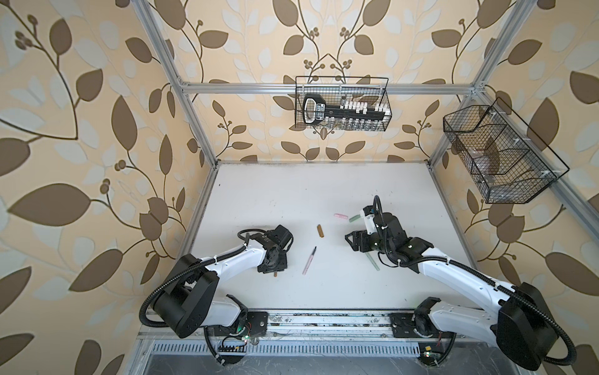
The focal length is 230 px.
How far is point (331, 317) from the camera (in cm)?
76.9
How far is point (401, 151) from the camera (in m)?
1.20
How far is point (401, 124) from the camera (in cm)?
108.9
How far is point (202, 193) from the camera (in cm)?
116.0
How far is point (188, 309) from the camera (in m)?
0.42
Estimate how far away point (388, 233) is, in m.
0.64
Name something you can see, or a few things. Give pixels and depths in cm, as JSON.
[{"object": "brown pen cap", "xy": [321, 232], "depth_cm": 95.7}, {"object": "side wire basket black", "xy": [481, 136], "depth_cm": 87.0}, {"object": "black socket holder tool", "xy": [346, 115], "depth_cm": 85.5}, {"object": "rear wire basket black", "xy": [323, 102], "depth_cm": 83.0}, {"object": "aluminium base rail", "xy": [290, 333], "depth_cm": 73.8}, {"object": "pink fountain pen", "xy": [309, 262], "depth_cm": 88.3}]
